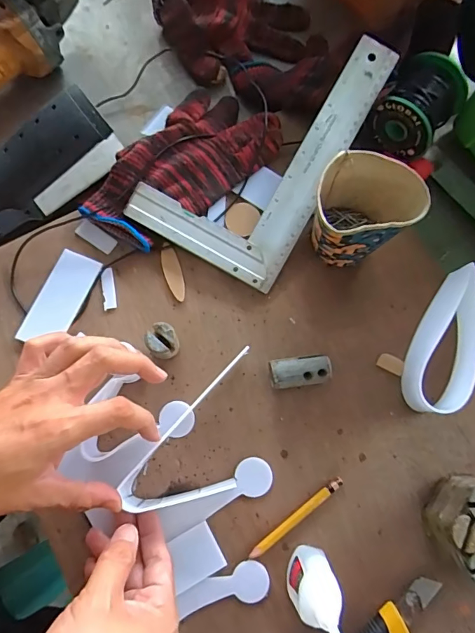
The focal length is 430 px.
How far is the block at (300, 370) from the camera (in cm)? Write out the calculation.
Edge pixels: (270, 375), (331, 368)
Real size across the line of sight ≈ 5.3 cm
Size in the image = sqrt((331 - 270)^2 + (375 - 368)^2) = 61 px
Distance from the camera = focal length * real size / size in the image = 430 * 5.3 / 61 = 37.4 cm
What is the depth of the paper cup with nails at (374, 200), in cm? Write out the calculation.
Edge pixels: (314, 210), (429, 209)
Real size across the line of sight ≈ 9.8 cm
Size in the image = sqrt((429 - 314)^2 + (210 - 209)^2) = 115 px
Distance from the camera = focal length * real size / size in the image = 430 * 9.8 / 115 = 36.6 cm
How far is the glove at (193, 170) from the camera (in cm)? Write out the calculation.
Edge pixels: (116, 237), (267, 113)
Real size across the line of sight ≈ 18.9 cm
Size in the image = sqrt((267 - 116)^2 + (237 - 113)^2) = 195 px
Distance from the camera = focal length * real size / size in the image = 430 * 18.9 / 195 = 41.7 cm
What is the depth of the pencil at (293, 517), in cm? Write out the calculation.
Edge pixels: (248, 559), (341, 479)
Real size across the line of sight ≈ 10.2 cm
Size in the image = sqrt((341 - 248)^2 + (559 - 479)^2) = 123 px
Distance from the camera = focal length * real size / size in the image = 430 * 10.2 / 123 = 35.7 cm
